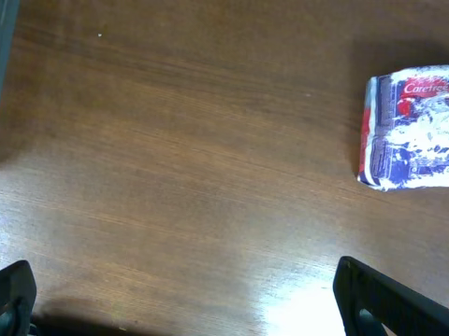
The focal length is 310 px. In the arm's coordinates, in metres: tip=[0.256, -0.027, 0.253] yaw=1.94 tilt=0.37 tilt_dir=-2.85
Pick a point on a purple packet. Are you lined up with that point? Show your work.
Purple packet: at (424, 116)
Going straight down, the gripper lands at: (179, 178)
Offset right in the image: about 0.246 m
Offset up in the image: about 0.071 m
Image right, in the arm's axes = (cos(yaw), sin(yaw)) = (cos(1.94), sin(1.94)) = (-0.361, 0.933)
Image up, in the arm's axes = (-sin(yaw), cos(yaw)) = (-0.933, -0.361)
Move = offset right * image right + offset up * image up = 0.246 * (-0.361, 0.933) + 0.071 * (-0.933, -0.361) = (-0.155, 0.204) m
Target = tip + move = (0.256, -0.027) + (-0.155, 0.204) = (0.101, 0.177) m
Distance to move = sqrt((-0.155)^2 + 0.204^2) = 0.256 m
Lined up (within 0.02 m)? 0.256 >= 0.02, so no
